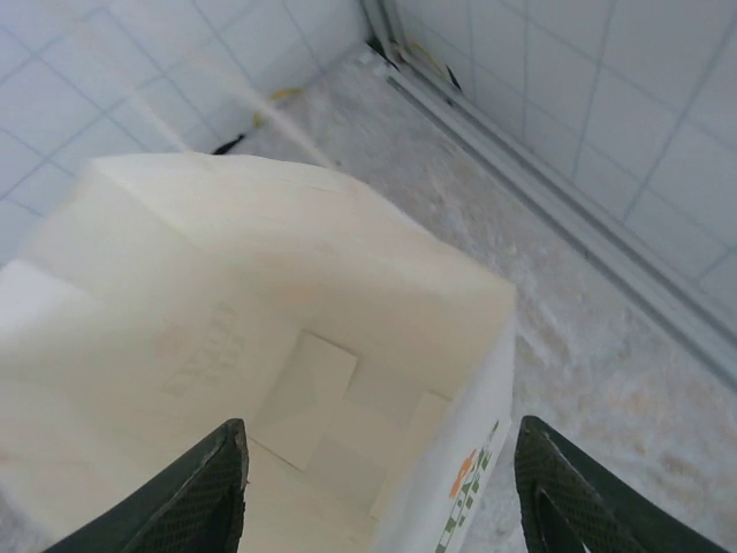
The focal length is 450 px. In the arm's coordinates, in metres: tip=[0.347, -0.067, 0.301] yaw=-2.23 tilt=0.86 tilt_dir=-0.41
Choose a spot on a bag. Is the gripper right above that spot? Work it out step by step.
Bag: pixel (354, 396)
Going straight down, the gripper lands at: (482, 448)
Gap right in the image ≈ -0.108 m
Gap up in the image ≈ 0.043 m
Image right, in the arm's axes = (cos(yaw), sin(yaw)) = (cos(-2.23), sin(-2.23)) = (-0.612, -0.790)
Image up, in the arm's axes = (-sin(yaw), cos(yaw)) = (0.790, -0.612)
Move = gap right · image right + gap up · image up = -0.108 · (-0.612, -0.790) + 0.043 · (0.790, -0.612) = (0.100, 0.059) m
New position = tip + move = (0.347, -0.067) + (0.100, 0.059) = (0.447, -0.008) m
Distance to move = √(0.100² + 0.059²) = 0.116 m
Lined up (within 0.02 m)? 0.116 ≥ 0.02, so no
